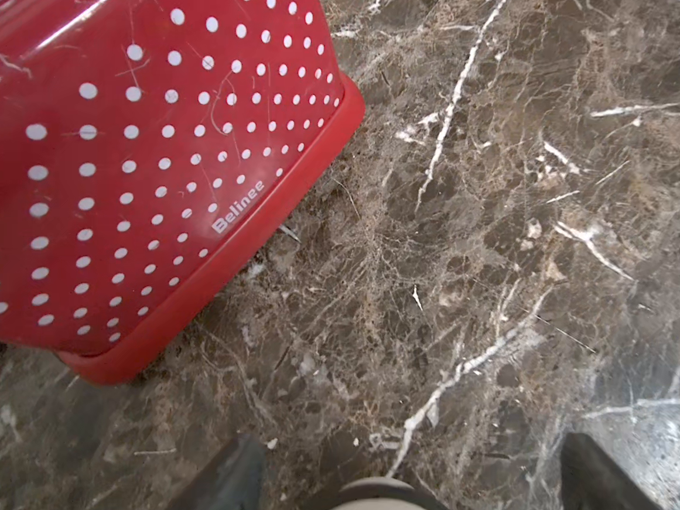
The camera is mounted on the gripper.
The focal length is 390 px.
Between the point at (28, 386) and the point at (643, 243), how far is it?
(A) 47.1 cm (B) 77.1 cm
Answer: A
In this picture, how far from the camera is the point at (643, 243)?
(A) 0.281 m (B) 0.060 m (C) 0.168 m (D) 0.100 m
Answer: A
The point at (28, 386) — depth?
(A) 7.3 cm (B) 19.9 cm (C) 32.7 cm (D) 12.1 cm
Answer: C
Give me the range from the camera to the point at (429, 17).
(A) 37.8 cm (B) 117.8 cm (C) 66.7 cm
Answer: A
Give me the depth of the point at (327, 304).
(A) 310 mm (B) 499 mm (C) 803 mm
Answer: A
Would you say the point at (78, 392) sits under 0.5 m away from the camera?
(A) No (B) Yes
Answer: B
